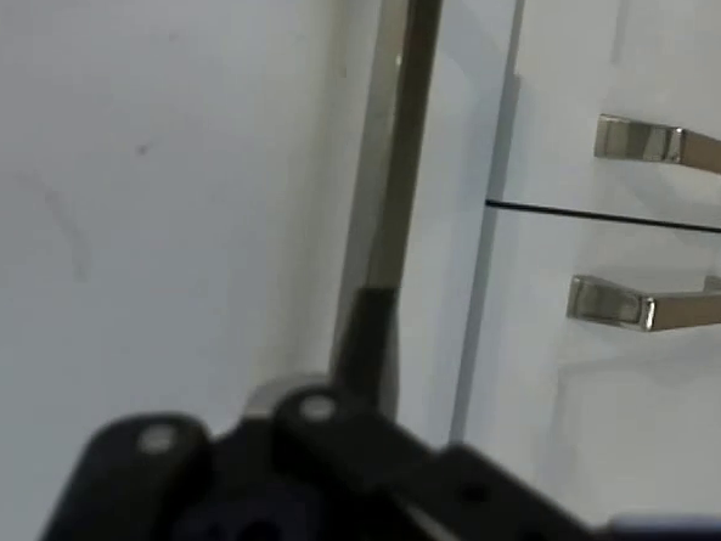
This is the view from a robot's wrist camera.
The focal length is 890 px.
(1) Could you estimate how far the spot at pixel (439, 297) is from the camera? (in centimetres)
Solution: 26.5 centimetres
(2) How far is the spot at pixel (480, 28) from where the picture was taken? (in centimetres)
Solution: 25.8 centimetres
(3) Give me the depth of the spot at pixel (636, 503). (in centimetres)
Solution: 41.4 centimetres
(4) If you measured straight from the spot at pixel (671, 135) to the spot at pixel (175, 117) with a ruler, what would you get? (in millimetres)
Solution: 193 millimetres
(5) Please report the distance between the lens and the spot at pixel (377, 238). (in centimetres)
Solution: 19.6 centimetres
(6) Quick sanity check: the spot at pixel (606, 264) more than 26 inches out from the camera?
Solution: no
